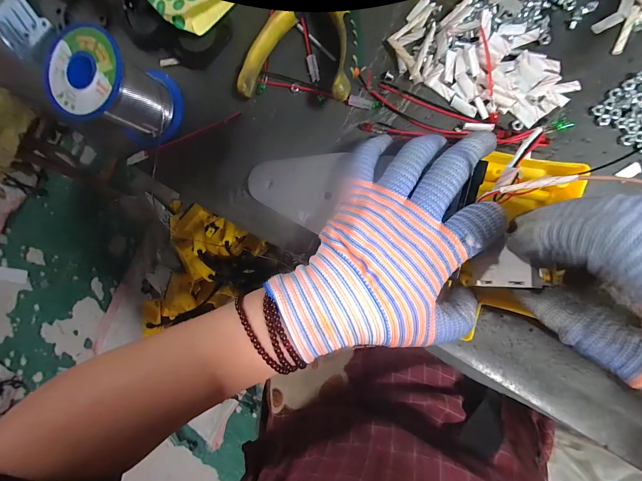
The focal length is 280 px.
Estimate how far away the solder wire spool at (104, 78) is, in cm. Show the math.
Edge pixels: (50, 48), (171, 138)
True size ≈ 12.2 cm
Apparent size = sqrt((171 - 50)^2 + (138 - 48)^2) = 151 px
Depth = focal length * true size / apparent size = 280 * 12.2 / 151 = 22.6 cm
